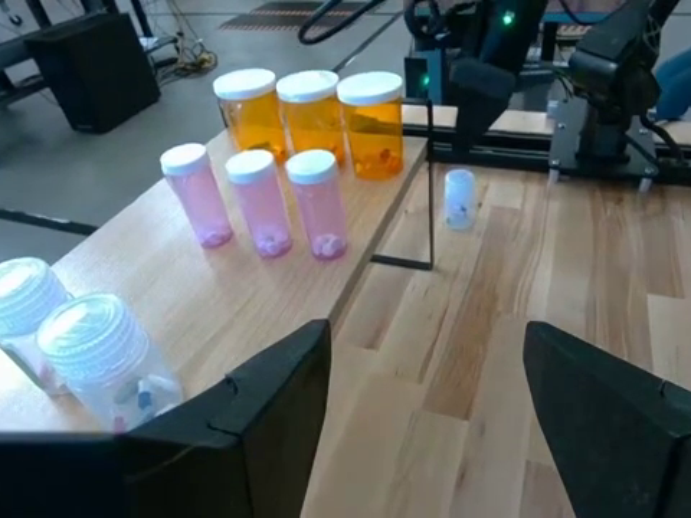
Prompt: How much lateral travel brings the tool tip in line with the white cap at x=367, y=88?
Response: Left 2.9 centimetres

Prompt: In the approach direction, what's the distance between the fingertips and the white cap at x=367, y=88?
Response: 24.1 centimetres

Prompt: Do we move right or left to line up with the pink bottle at x=184, y=158?
Response: Left

Prompt: What is the depth gap between the gripper fingertips and the pink bottle at x=184, y=158, along the approach direction only?
Response: 17.6 centimetres

